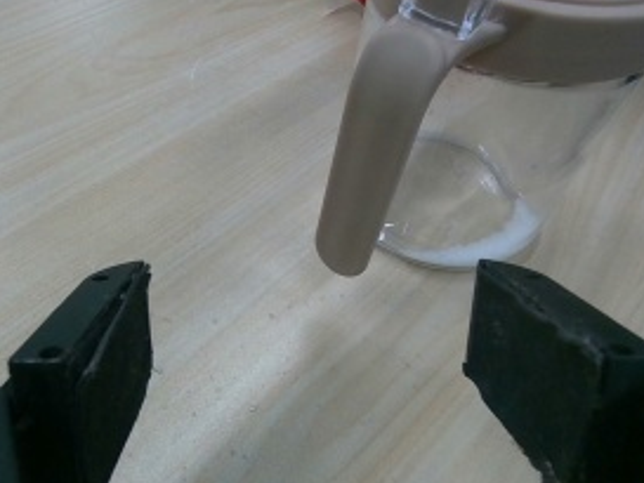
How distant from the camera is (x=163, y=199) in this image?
190 millimetres

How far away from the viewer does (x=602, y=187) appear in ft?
0.745

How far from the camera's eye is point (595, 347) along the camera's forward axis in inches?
2.82

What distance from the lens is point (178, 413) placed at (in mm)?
139

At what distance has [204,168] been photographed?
20.3 centimetres

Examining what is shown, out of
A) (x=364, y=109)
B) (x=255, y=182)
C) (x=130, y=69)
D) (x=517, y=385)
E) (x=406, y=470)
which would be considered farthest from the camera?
(x=130, y=69)

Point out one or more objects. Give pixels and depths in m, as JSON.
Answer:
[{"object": "jar", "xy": [527, 116], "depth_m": 0.138}]

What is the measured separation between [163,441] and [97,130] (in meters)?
0.137

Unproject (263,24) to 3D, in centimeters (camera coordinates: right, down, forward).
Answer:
(-3.3, -11.9, 28.1)

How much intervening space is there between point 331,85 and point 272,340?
14.2 centimetres

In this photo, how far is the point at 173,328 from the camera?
156 mm

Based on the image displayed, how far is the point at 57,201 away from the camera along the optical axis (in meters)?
0.182

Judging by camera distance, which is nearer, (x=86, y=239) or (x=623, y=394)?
(x=623, y=394)

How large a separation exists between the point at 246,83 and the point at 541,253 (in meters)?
0.148

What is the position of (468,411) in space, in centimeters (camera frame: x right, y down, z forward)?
(4.2, 5.0, 15.3)

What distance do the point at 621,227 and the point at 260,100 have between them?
159 millimetres

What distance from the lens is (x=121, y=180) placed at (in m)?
0.193

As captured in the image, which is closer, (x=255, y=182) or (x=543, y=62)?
(x=543, y=62)
